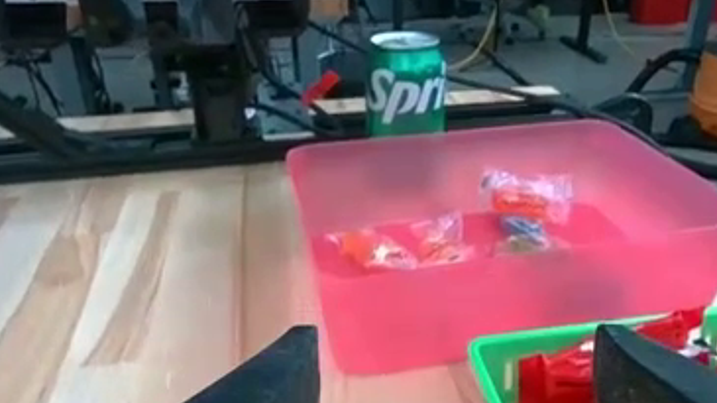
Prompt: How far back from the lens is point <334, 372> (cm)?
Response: 34.3 centimetres

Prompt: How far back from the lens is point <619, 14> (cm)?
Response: 470.5 centimetres

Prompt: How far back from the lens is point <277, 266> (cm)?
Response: 44.7 centimetres

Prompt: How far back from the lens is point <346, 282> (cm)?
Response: 31.4 centimetres

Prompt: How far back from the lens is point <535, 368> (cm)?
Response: 26.0 centimetres

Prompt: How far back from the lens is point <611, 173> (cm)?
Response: 48.4 centimetres

